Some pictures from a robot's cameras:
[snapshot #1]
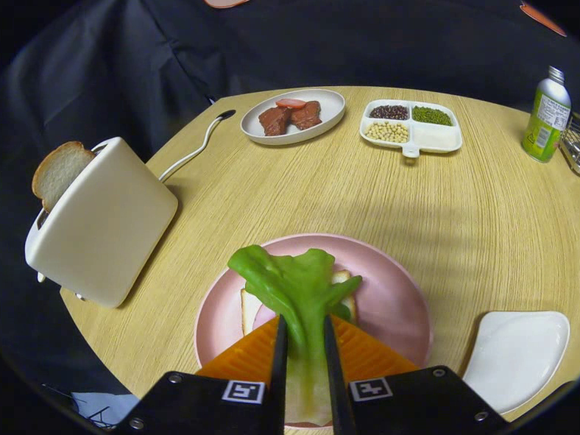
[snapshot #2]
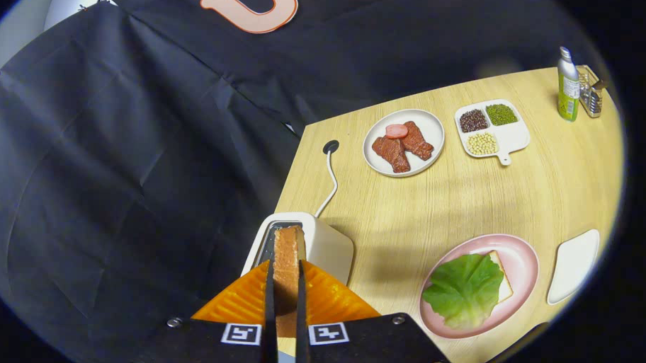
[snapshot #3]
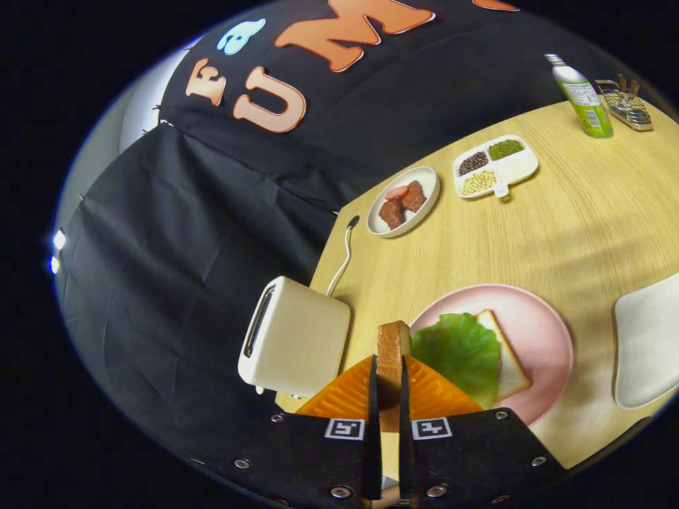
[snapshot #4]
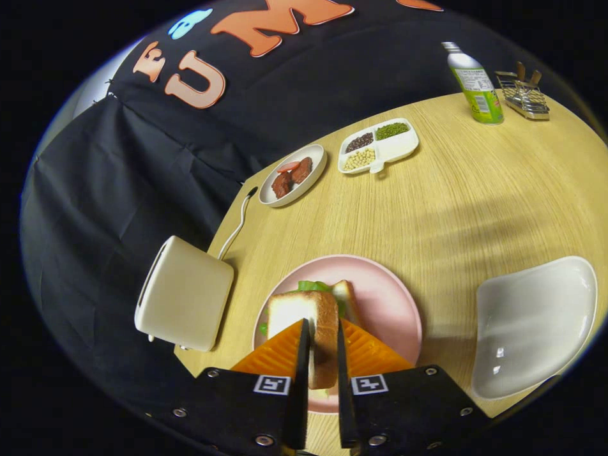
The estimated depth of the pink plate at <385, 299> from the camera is 17.9 centimetres.
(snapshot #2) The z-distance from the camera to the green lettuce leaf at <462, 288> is 26.6 centimetres.
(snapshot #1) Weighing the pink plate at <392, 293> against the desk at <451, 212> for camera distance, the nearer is the pink plate.
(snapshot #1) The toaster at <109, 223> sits 23.8 centimetres from the camera.
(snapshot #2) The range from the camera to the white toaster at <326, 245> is 35.4 centimetres.
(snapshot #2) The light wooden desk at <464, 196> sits 38.2 centimetres from the camera.
